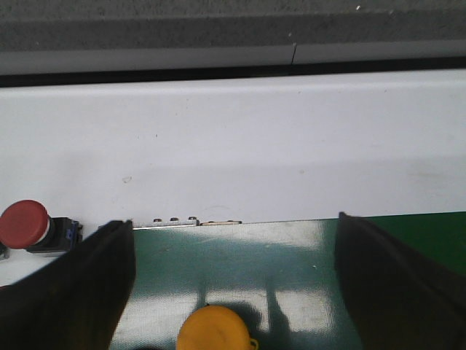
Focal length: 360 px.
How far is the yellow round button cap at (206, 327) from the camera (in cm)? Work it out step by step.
Actual size ≈ 3.9 cm
Edge pixels: (181, 327), (247, 327)
Size in the image = 247 - 181 = 66 px
Distance from the camera = focal length · actual size / size in the image = 360 · 3.9 / 66 = 21.3 cm
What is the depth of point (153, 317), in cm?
25.4
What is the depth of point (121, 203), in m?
0.354
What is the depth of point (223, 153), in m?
0.375
